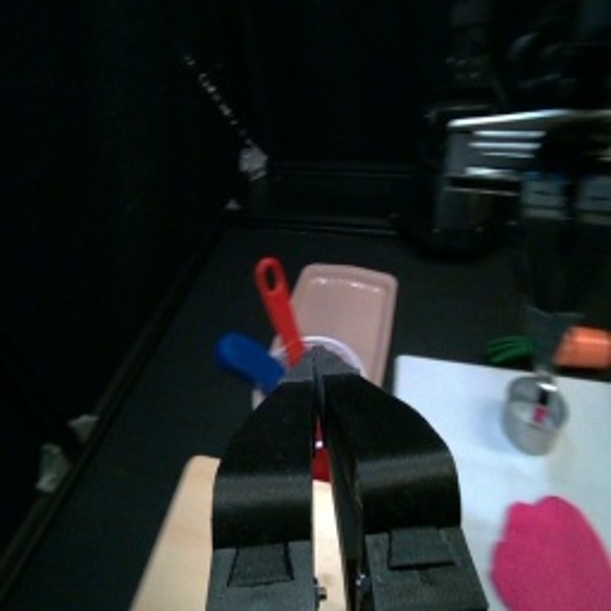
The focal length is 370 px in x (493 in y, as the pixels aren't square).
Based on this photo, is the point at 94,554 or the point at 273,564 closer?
the point at 273,564

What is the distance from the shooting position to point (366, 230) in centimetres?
65.9

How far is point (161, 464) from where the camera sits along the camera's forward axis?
0.446 metres

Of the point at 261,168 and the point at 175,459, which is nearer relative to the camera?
the point at 175,459

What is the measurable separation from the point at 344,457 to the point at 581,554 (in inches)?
13.81

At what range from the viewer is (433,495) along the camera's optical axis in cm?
7.2

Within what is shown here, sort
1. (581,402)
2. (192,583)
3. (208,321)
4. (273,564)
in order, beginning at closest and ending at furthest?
(273,564)
(192,583)
(581,402)
(208,321)

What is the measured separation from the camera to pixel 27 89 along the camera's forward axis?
0.399 metres

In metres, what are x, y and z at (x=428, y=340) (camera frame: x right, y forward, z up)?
(0.160, 0.498, -0.031)

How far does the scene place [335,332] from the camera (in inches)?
20.57

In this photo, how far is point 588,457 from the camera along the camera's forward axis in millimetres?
375

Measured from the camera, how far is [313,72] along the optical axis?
759 millimetres

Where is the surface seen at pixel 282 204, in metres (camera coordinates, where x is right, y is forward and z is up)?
(-0.052, 0.756, 0.160)

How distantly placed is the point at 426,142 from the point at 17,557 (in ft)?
2.287

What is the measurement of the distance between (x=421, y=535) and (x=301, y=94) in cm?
80.8

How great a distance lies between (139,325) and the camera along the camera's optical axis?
1.884 feet

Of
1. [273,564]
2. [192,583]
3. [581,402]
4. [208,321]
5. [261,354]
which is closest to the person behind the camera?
[273,564]

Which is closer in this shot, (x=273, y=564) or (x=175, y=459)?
(x=273, y=564)

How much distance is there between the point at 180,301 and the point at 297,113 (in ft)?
1.364

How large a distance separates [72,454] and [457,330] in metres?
0.522

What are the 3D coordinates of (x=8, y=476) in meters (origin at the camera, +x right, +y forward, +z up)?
(-0.348, 0.428, -0.145)

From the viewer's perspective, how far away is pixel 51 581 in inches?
15.39

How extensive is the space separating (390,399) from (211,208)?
26.83 inches
